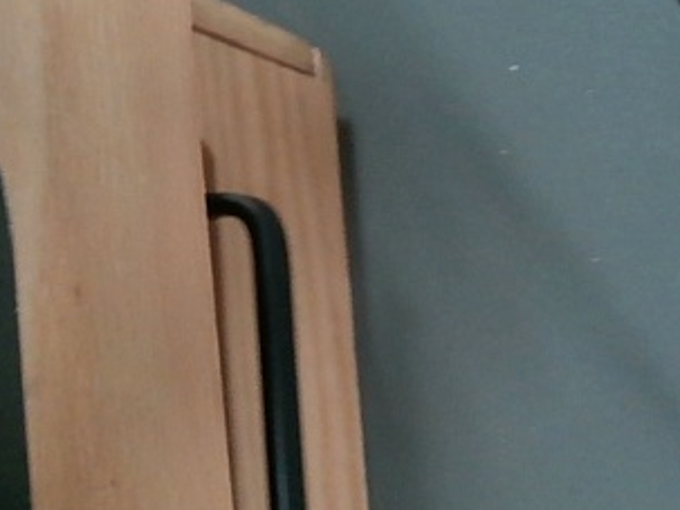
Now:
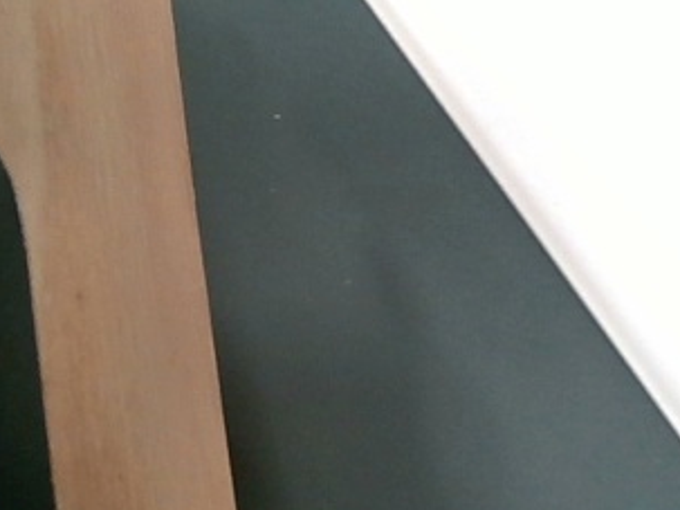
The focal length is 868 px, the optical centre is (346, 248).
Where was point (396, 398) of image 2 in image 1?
[650, 395]
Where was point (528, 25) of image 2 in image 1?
out of view
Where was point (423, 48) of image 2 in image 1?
out of view
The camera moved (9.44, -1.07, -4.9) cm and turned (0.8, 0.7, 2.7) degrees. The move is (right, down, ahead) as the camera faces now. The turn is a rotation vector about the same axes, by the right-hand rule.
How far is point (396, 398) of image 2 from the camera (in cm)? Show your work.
Match in image 1: (650, 395)
Lens distortion: small
Corrected for the turn = (650, 395) rotated by (-0.8, -0.7, -2.7) degrees = (646, 393)
Parallax in x = 646 - 396 = 250 px
Pixels from centre = 646 - 346 = 300 px
Depth = (focal length × move right - pixels from centre × move ahead) / parallax = (868 × 9.44 - 300 × (-4.9)) / 250 = (8193.92 - (-1470)) / 250 = 9663.92 / 250 = 38.7 cm
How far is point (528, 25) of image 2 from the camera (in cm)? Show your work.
Match in image 1: out of view, so can't triangulate
Depth ≈ 35.7 cm
